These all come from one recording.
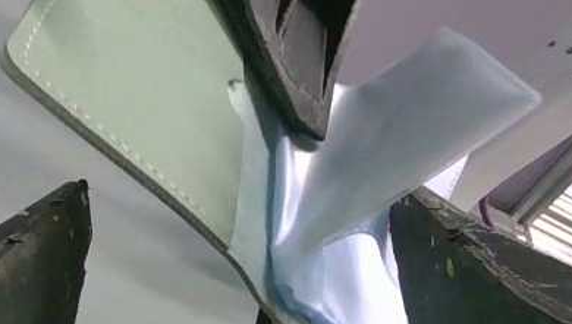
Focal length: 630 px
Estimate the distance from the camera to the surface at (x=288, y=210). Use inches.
6.4

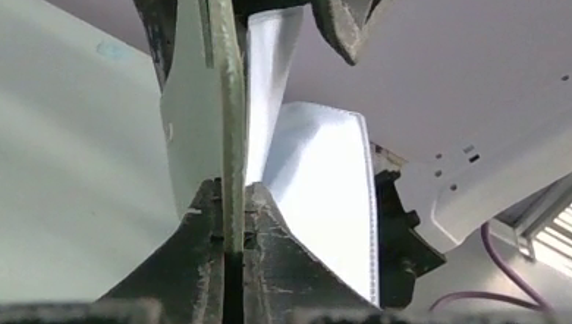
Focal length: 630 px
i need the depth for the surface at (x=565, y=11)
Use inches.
28.7

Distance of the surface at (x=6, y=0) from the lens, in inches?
28.3

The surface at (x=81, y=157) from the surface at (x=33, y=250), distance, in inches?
4.9

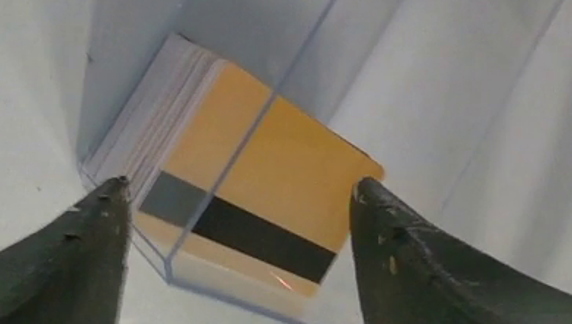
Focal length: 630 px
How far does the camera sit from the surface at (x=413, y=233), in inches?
4.3

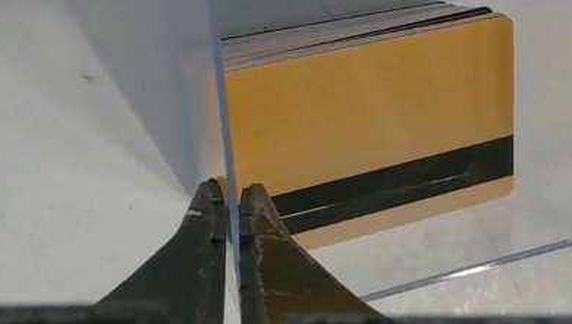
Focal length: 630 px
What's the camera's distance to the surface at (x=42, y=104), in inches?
6.9

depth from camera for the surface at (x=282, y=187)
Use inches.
6.6

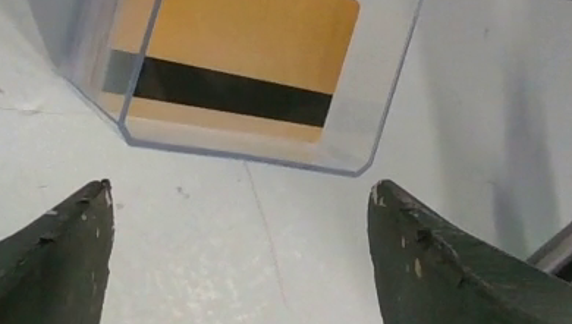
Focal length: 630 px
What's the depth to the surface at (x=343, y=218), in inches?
12.4

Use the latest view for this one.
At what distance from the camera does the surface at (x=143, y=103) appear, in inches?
7.7

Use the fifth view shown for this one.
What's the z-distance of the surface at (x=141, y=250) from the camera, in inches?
10.0

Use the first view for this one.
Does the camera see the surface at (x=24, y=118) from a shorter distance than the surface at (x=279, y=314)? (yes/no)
no

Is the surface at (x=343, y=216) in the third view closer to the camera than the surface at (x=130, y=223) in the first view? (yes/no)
yes

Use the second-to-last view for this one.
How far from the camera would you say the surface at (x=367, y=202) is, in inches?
6.9

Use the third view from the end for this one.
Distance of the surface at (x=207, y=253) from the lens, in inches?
7.6

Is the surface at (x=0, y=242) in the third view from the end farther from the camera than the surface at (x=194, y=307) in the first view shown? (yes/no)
no

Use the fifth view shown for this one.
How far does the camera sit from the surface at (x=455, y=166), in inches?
14.0

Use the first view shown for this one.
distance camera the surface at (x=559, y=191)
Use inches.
33.0

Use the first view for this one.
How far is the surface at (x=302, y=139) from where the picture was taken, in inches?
7.3

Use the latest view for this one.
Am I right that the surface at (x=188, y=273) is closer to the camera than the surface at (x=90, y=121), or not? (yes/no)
no

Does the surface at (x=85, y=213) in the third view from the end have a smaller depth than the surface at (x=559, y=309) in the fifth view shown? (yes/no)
no

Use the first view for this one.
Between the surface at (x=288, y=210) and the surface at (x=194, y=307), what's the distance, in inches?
15.2

